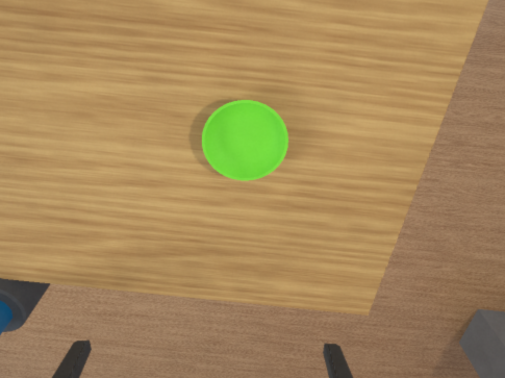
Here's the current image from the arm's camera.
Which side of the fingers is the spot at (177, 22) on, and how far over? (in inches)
left 1.9 inches
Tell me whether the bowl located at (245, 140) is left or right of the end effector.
right
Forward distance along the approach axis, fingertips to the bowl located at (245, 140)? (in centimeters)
28.4 centimeters
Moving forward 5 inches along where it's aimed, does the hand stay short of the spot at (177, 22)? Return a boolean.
true
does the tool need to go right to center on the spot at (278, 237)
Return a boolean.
true
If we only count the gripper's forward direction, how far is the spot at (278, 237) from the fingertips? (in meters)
0.292 meters
